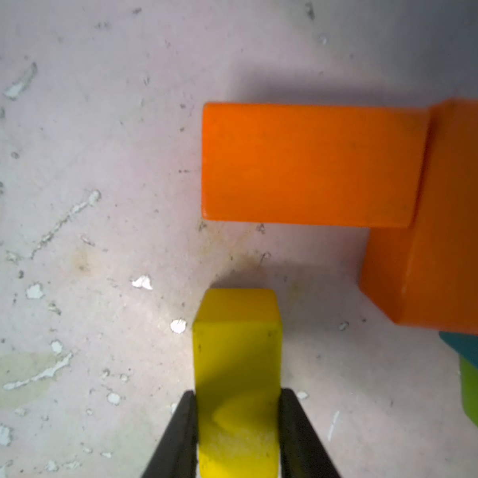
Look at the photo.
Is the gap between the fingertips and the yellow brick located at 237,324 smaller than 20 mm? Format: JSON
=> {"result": false}
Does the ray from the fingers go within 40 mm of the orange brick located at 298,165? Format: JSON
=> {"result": false}
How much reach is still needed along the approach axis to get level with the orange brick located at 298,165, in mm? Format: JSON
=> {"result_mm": 15}
